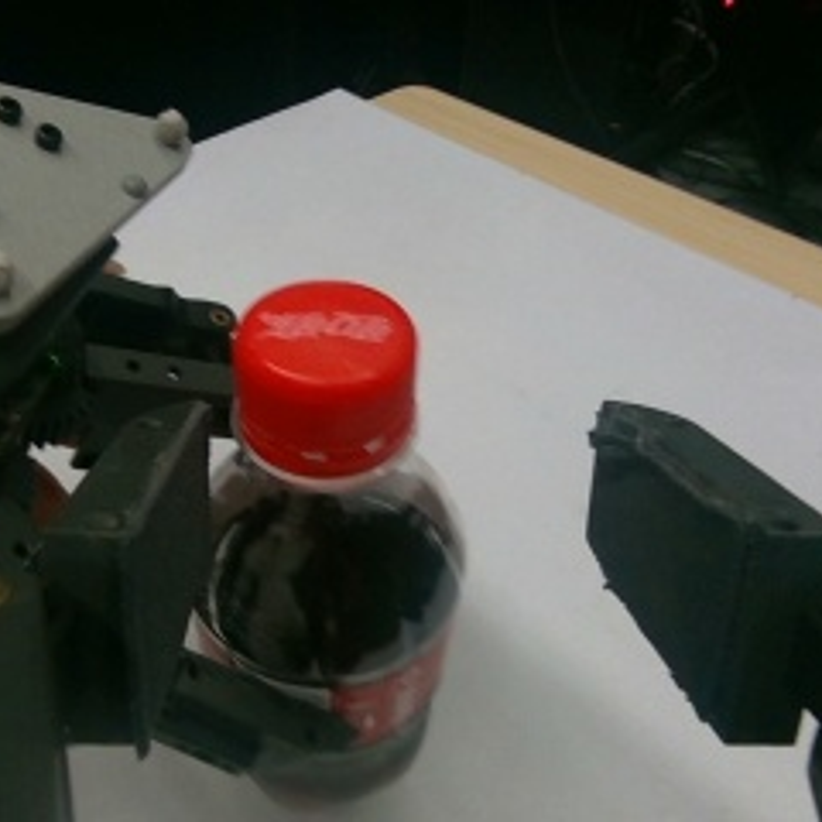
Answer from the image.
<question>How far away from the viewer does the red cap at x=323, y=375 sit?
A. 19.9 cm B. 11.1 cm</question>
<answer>B. 11.1 cm</answer>
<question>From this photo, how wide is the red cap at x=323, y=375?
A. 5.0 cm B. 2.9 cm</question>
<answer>B. 2.9 cm</answer>
